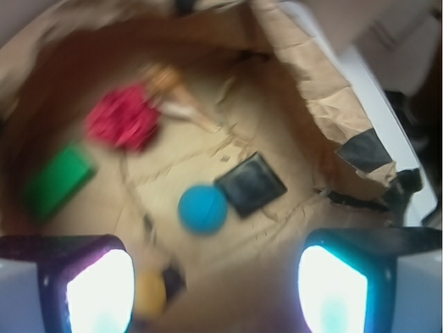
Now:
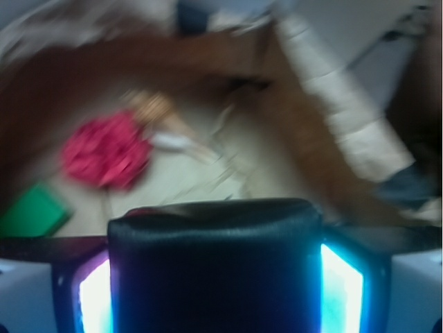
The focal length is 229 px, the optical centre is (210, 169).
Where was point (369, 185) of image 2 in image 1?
[338, 146]
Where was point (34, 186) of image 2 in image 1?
[67, 144]
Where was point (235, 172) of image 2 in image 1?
[235, 139]
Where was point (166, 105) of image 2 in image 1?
[175, 77]
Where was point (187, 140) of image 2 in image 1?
[193, 109]
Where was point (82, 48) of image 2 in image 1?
[102, 29]
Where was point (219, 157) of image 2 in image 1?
[221, 126]
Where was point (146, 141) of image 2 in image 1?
[154, 108]
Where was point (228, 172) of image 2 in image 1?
[228, 139]
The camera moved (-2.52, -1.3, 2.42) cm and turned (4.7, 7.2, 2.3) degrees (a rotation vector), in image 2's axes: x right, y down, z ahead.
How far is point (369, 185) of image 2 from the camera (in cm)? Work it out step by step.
In image 1: (338, 146)
Lens distortion: too large to triangulate
Depth ~ 11.1 cm
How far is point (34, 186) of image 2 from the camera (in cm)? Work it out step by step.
In image 1: (67, 144)
Lens distortion: too large to triangulate
Depth ~ 15.4 cm
